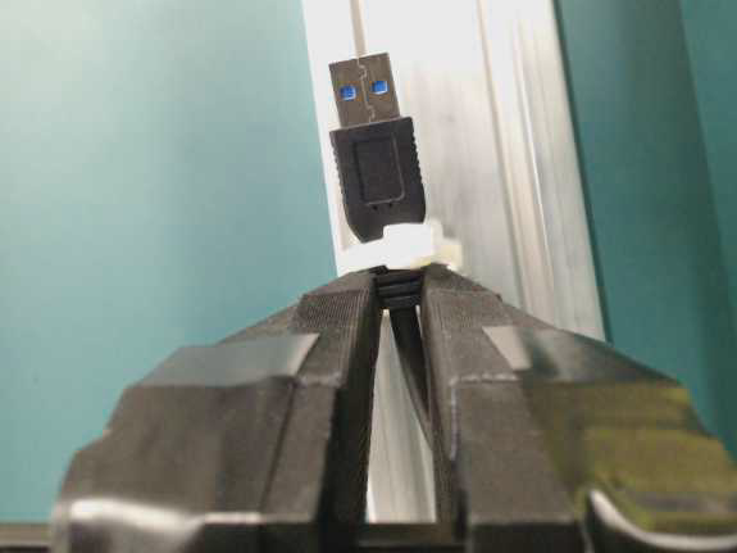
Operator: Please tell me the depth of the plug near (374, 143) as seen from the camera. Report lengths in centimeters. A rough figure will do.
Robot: 16 cm, roughly.
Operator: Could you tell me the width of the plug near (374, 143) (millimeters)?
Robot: Somewhere near 15 mm.
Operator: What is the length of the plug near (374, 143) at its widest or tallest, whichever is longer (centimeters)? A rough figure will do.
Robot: Looks like 3 cm.
